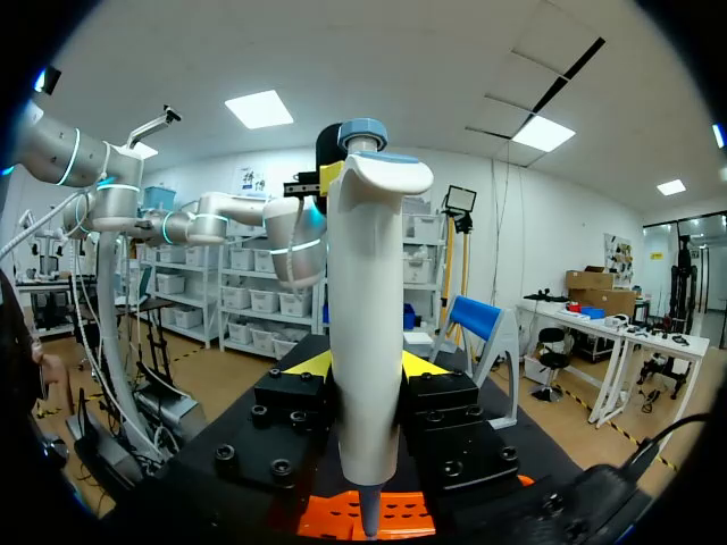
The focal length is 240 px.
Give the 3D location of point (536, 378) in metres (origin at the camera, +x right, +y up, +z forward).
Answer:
(1.719, -1.160, 1.797)

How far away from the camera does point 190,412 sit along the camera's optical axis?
76.4 cm

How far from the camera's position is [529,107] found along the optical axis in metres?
1.470

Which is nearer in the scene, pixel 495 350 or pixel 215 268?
pixel 495 350

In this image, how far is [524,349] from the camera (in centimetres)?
257.4

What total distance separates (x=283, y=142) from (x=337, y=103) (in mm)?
1115

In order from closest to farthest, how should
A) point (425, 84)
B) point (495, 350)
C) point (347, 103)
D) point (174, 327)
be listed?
point (495, 350) < point (425, 84) < point (347, 103) < point (174, 327)

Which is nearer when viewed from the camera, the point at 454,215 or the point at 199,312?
the point at 454,215

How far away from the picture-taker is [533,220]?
8.749ft

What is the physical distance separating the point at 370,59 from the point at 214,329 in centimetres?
322.6

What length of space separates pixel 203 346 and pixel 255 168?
2416mm

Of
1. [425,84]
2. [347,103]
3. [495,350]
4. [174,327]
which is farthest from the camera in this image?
[174,327]

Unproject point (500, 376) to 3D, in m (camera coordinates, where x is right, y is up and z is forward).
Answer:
(1.410, -1.190, 2.083)

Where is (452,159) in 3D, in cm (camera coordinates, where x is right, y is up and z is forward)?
(107.6, 135.2, 272.5)

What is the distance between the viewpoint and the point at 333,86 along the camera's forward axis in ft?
5.478

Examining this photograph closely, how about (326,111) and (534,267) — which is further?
(534,267)

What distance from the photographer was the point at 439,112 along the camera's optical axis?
1953mm

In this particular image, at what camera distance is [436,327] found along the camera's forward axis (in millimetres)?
2224

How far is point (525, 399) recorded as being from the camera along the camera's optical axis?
5.098 feet

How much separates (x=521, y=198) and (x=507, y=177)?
13.50 inches

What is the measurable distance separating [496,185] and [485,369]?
3.010 m

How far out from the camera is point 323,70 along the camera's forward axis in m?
1.450

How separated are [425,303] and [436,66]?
7.831ft
